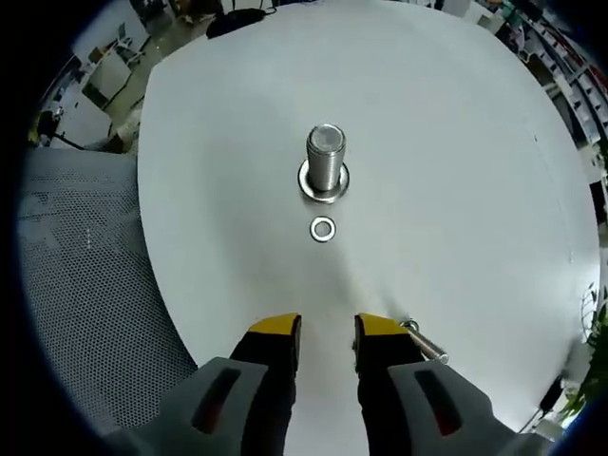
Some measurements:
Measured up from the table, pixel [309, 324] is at 0.0 cm.
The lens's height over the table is 15.1 cm.
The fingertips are 1.7 cm off the table.
